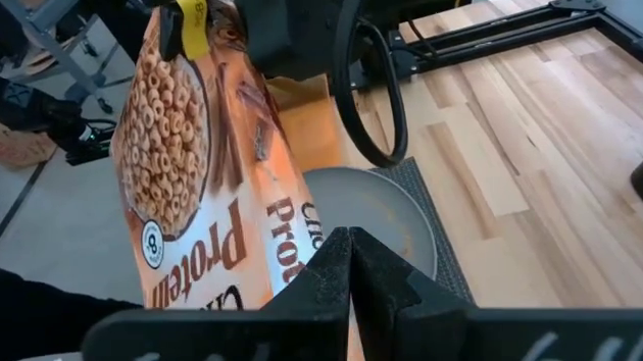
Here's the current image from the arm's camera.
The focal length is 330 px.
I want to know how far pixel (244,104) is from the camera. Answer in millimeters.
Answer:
It's about 166 millimeters away.
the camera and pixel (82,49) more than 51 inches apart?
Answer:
yes
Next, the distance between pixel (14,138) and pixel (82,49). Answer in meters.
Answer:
Approximately 1.368 meters.
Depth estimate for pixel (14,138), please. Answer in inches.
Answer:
Maybe 82.3 inches.
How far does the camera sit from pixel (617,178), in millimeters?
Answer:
Approximately 390 millimeters.
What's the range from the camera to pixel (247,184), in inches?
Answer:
The camera is 6.0 inches from pixel (247,184).
